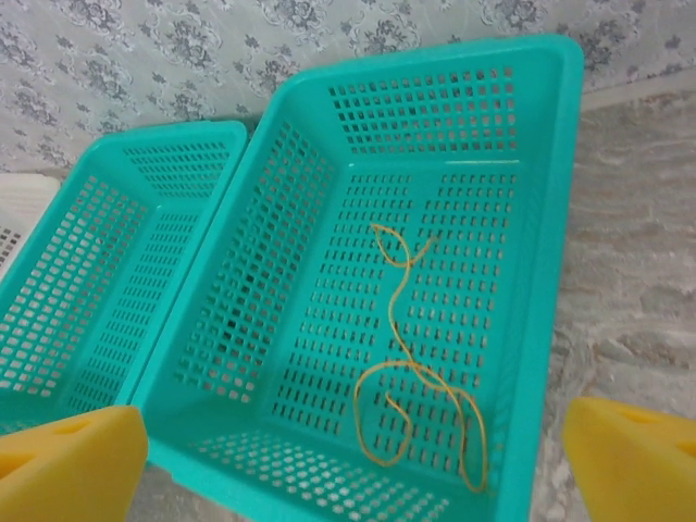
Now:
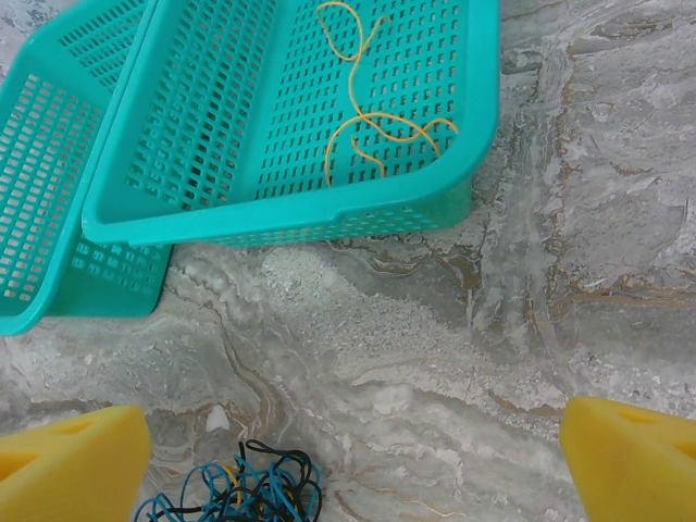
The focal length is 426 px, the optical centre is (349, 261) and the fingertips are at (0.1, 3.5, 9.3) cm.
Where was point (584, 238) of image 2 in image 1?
out of view
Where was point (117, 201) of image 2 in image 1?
[164, 398]
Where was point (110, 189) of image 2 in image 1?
[160, 385]
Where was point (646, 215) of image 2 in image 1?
out of view
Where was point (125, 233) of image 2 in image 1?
[169, 463]
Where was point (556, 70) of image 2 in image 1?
[580, 364]
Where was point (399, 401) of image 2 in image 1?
out of view
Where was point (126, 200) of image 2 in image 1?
[170, 395]
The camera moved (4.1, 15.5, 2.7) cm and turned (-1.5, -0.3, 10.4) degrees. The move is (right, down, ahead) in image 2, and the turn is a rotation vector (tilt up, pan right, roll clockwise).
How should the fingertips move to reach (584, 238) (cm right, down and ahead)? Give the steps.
Same point in image 1: out of view, so can't triangulate
Depth by eye: about 22.4 cm
Right of the camera = (x - centre x) * depth / focal length = (584 - 349) * 22.4 / 426 = 12.4 cm
Down from the camera = (y - centre y) * depth / focal length = (238 - 261) * 22.4 / 426 = -1.2 cm
From the fingertips = (right, down, depth) - fingertips = (12.4, -1.2, 22.4) - (0.1, 3.5, 9.3) = (12.3, -4.7, 13.1) cm
If I closed now, would that point be between the fingertips? no
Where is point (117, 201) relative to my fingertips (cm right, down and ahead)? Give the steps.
Same point in image 1: (164, 398)
Lens distortion: small
With the camera's turn undone = (164, 398) rotated by (1.5, 0.3, -10.4) degrees = (195, 416)
Disparity in y = 416 - 201 = 215 px
Pixels from centre = 416 - 261 = 155 px
Depth = (focal length * move down - pixels from centre * move ahead) / disparity = (426 * 15.5 - 155 * 2.7) / 215 = (6603 - 418.5) / 215 = 6184.5 / 215 = 28.8 cm
Right of the camera = (x - centre x) * depth / focal length = (117 - 349) * 28.8 / 426 = -15.7 cm
Down from the camera = (y - centre y) * depth / focal length = (201 - 261) * 28.8 / 426 = -4.1 cm
From the fingertips = (right, down, depth) - fingertips = (-15.7, -4.1, 28.8) - (0.1, 3.5, 9.3) = (-15.8, -7.6, 19.5) cm
If I closed now, would that point be between the fingertips? no
